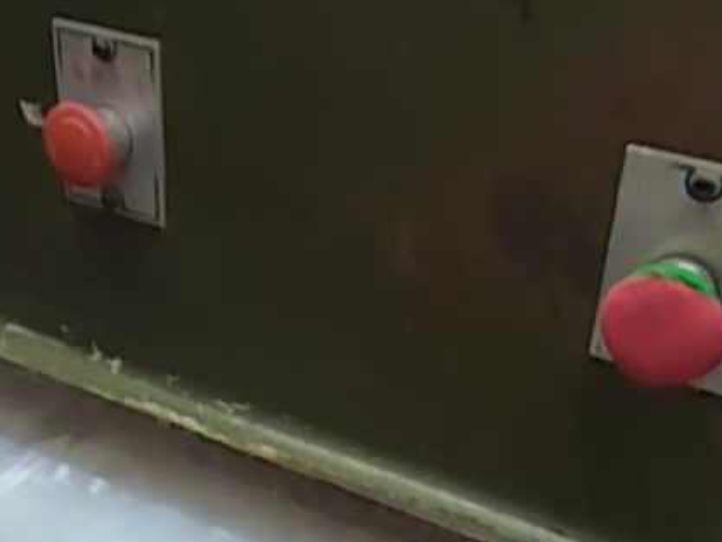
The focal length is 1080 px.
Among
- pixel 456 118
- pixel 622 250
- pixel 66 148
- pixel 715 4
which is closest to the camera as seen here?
pixel 715 4

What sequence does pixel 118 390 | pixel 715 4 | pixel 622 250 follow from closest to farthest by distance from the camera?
pixel 715 4 → pixel 622 250 → pixel 118 390

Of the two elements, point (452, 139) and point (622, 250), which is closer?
point (622, 250)

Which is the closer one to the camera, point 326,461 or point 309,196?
point 326,461

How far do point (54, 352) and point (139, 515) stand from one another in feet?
0.319

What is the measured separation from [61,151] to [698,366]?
0.295 m

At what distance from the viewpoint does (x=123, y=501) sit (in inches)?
22.78

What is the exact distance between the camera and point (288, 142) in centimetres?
66.5

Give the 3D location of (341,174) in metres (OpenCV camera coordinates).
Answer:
(-0.013, -0.066, 0.737)

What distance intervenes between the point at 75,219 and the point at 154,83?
0.284 ft

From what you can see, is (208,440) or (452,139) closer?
(208,440)

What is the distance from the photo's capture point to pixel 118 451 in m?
0.581

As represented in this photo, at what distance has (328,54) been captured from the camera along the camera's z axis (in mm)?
537

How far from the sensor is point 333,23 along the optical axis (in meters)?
0.492

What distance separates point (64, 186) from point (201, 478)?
16.2 cm

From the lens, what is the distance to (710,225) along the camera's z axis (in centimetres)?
39.4

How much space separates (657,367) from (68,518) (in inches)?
12.68

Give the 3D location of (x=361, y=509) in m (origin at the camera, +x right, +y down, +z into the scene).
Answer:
(0.000, 0.112, 0.507)

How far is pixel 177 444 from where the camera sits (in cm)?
55.2

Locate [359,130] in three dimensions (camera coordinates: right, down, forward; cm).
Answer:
(-0.1, -8.7, 67.5)

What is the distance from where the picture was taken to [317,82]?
57.9 centimetres

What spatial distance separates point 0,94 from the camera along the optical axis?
0.515m

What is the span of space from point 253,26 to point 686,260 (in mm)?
206
